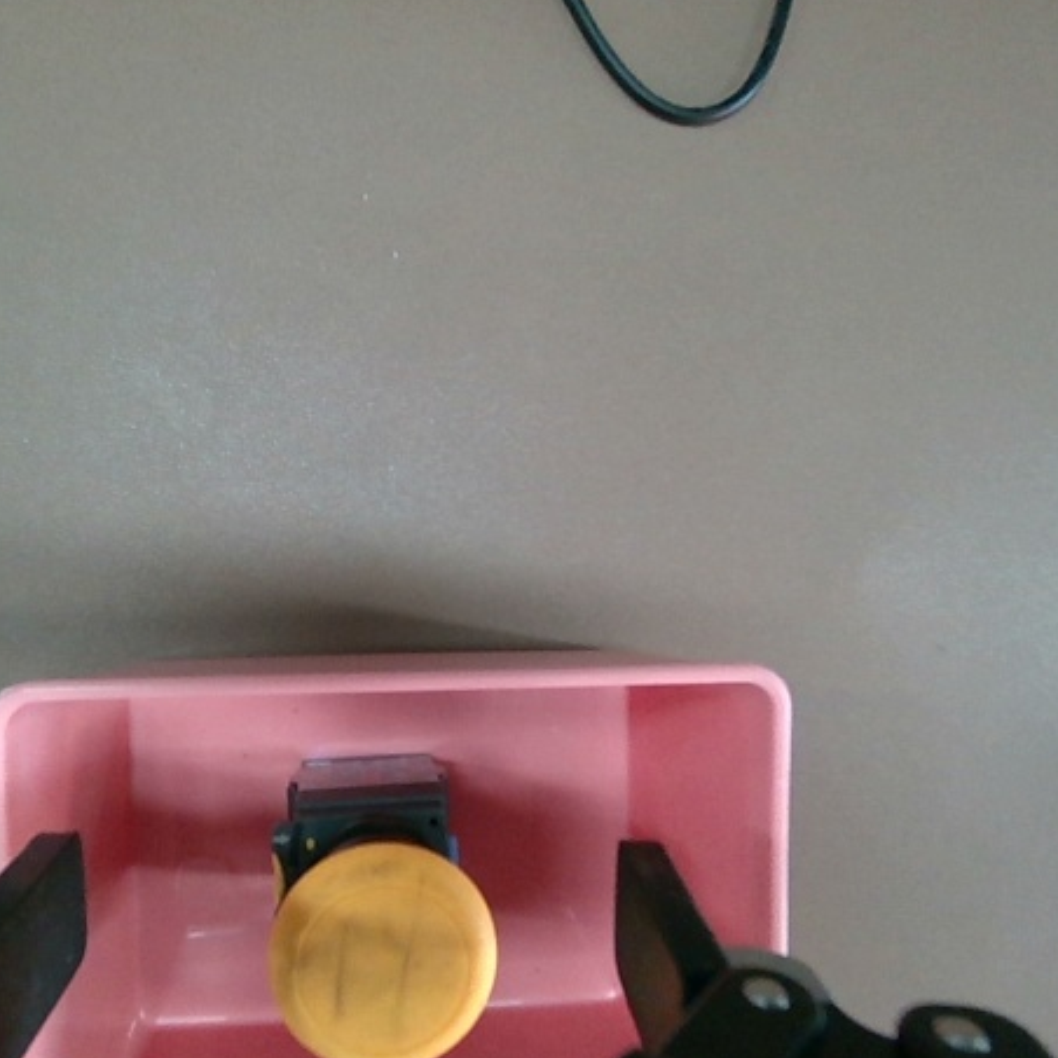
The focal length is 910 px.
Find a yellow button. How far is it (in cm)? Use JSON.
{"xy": [382, 932], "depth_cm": 15.1}
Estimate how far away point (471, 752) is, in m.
0.232
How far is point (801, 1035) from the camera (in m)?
0.098
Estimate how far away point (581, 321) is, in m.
0.235
